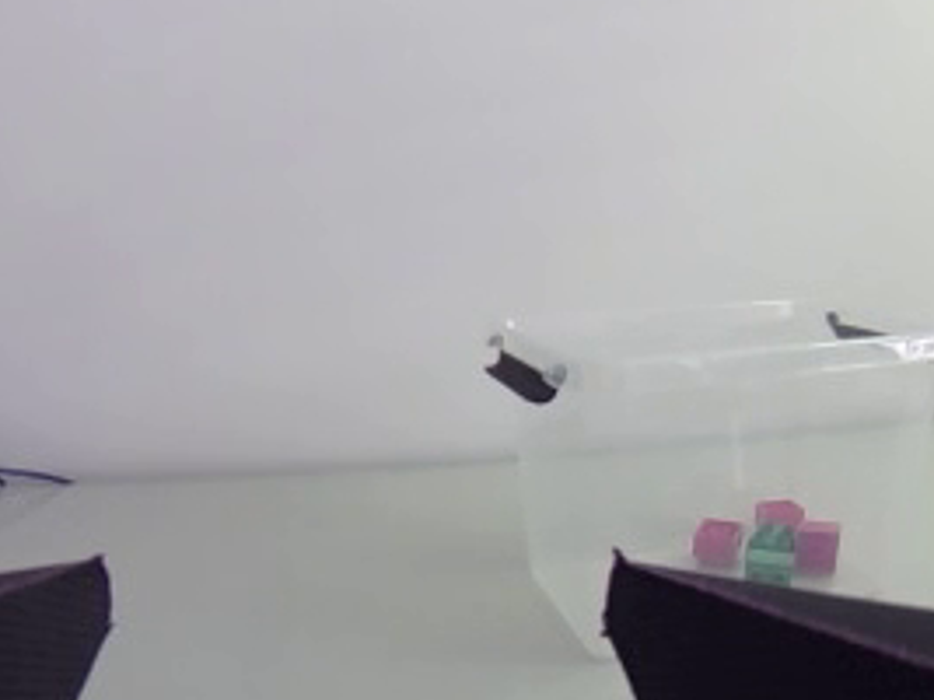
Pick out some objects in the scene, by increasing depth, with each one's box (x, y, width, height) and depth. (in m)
- pink toy block: [693, 518, 52, 52], 0.409 m
- pink toy block: [794, 522, 46, 52], 0.421 m

